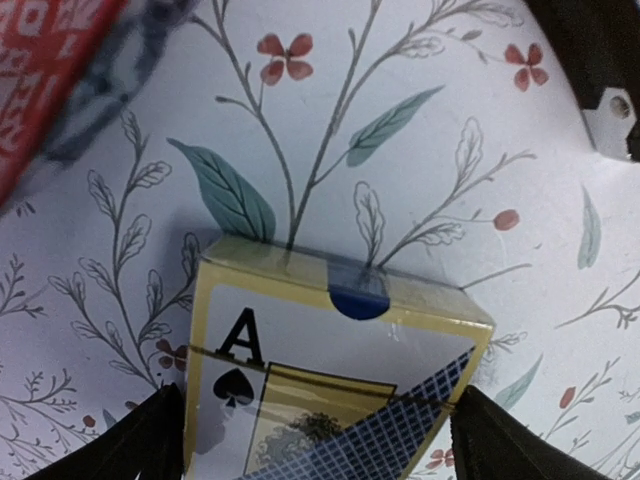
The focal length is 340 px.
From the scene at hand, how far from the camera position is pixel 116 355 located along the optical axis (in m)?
0.092

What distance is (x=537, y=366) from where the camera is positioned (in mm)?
93

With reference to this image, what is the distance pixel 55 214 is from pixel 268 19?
80 mm

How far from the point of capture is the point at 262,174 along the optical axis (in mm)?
78

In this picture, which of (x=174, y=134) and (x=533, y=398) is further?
(x=533, y=398)

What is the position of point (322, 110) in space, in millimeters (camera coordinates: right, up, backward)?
(1, 28, -74)

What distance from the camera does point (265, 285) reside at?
6.6cm

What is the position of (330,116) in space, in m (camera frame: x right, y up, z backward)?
(0.003, 0.027, -0.075)

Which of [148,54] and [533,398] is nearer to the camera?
[148,54]

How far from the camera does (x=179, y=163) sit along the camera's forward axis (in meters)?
0.077

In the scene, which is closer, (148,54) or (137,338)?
(148,54)

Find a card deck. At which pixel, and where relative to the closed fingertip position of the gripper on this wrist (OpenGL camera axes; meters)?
(330, 380), offset (0.003, 0.019, 0.022)

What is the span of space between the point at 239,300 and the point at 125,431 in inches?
1.78

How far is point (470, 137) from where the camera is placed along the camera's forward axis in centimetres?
7.5

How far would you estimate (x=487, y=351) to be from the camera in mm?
91

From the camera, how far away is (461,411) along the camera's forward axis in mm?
84

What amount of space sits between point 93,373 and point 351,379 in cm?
9.0

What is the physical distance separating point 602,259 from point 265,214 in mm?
106
